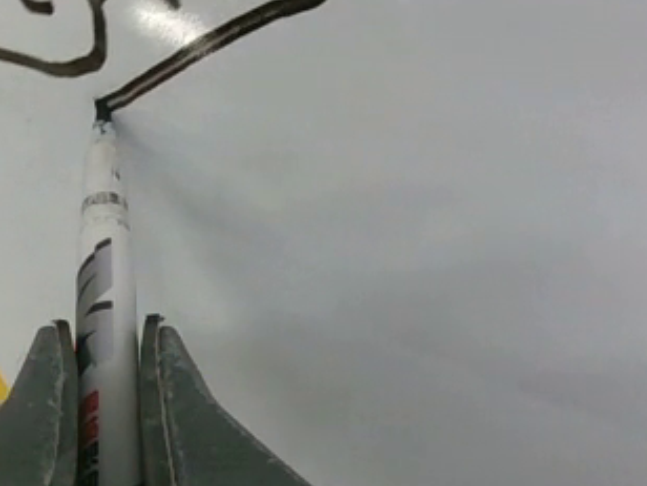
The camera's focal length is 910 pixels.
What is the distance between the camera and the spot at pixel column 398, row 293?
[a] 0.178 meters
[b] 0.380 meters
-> [a] 0.178 meters
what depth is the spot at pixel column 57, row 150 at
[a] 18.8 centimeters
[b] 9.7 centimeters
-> [a] 18.8 centimeters
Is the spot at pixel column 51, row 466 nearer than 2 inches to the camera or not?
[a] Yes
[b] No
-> [b] No
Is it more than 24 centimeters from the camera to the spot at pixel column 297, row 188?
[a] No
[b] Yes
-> [a] No
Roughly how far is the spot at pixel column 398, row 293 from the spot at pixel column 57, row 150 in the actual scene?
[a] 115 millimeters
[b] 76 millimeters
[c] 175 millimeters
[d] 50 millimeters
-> [b] 76 millimeters
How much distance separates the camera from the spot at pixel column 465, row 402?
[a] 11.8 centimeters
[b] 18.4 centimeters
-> [b] 18.4 centimeters
